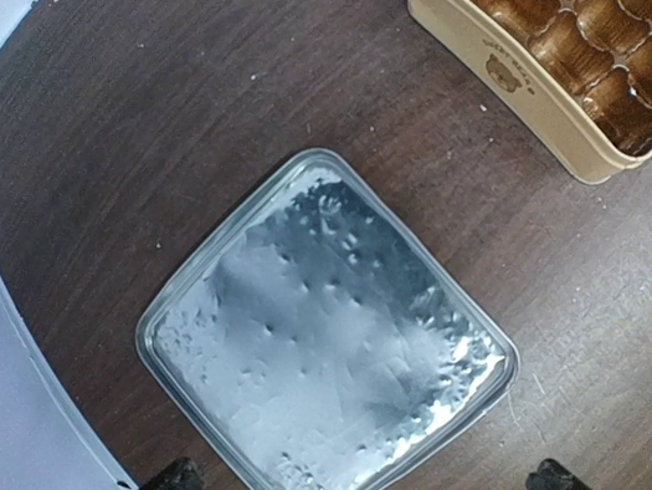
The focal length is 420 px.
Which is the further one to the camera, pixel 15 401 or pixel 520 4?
pixel 15 401

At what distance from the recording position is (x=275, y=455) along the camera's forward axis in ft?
0.810

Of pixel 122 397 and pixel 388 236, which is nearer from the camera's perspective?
pixel 388 236

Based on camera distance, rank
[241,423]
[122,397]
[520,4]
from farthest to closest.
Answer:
[122,397]
[241,423]
[520,4]

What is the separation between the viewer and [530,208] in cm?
23.1

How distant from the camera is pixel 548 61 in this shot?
0.225 metres

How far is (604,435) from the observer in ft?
0.690

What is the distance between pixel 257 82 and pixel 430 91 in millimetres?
114

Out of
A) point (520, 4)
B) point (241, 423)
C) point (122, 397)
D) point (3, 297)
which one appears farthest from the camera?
point (3, 297)

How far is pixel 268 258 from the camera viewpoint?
0.255m

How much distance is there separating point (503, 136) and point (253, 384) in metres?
0.220

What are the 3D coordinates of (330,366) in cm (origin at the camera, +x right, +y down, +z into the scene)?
(0.2, 7.2, 24.4)

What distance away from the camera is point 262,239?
25.6cm

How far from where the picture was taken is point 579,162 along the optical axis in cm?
20.7

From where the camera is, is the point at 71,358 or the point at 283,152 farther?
the point at 71,358

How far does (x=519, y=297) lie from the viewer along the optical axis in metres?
0.229

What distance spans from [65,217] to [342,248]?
0.737 ft

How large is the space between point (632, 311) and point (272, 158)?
252 mm

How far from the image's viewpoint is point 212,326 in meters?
0.260

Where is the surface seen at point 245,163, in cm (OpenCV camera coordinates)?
(-5.2, -5.3, 26.5)

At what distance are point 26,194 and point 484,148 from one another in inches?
14.37

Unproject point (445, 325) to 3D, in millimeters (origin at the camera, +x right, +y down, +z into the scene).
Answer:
(69, 46, 232)
